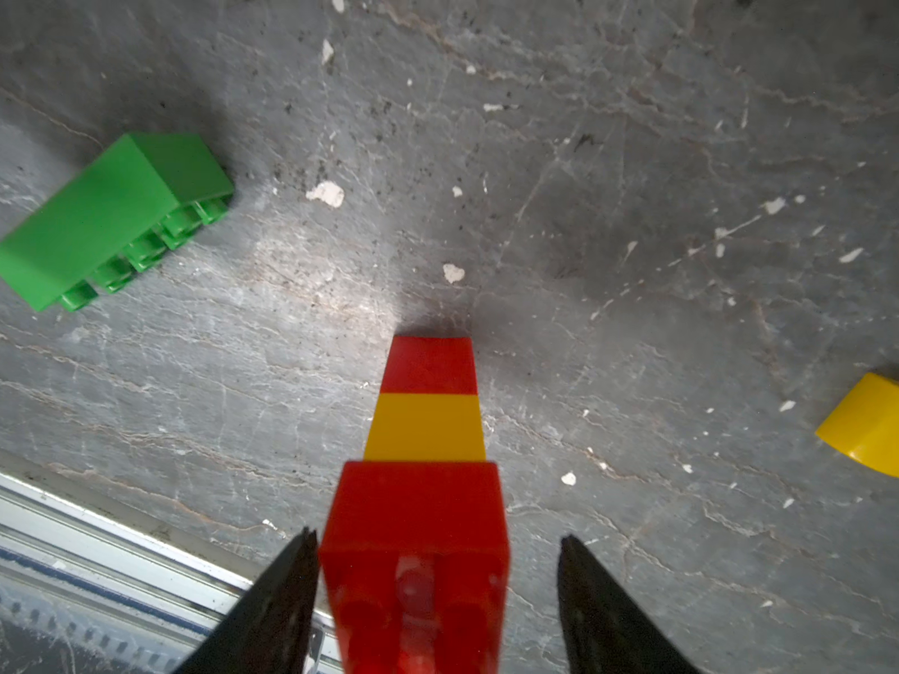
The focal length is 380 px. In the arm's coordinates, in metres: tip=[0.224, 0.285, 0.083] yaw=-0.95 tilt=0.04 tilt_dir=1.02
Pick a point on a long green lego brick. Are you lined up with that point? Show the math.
Long green lego brick: at (133, 206)
Going straight down, the gripper lands at: (444, 554)
Offset right in the picture ≈ -0.087 m
Offset up in the picture ≈ 0.073 m
Picture right, in the arm's axes = (cos(yaw), sin(yaw)) = (cos(-0.95), sin(-0.95)) = (0.582, -0.813)
Picture up, in the arm's axes = (-sin(yaw), cos(yaw)) = (0.813, 0.582)
Move = offset right × picture right + offset up × picture up = -0.087 × (0.582, -0.813) + 0.073 × (0.813, 0.582) = (0.009, 0.113) m
Goal = tip + move = (0.224, 0.285) + (0.009, 0.113) = (0.233, 0.398) m
Distance to move = √(0.009² + 0.113²) = 0.113 m
Lined up (within 0.02 m)? 0.113 ≥ 0.02, so no
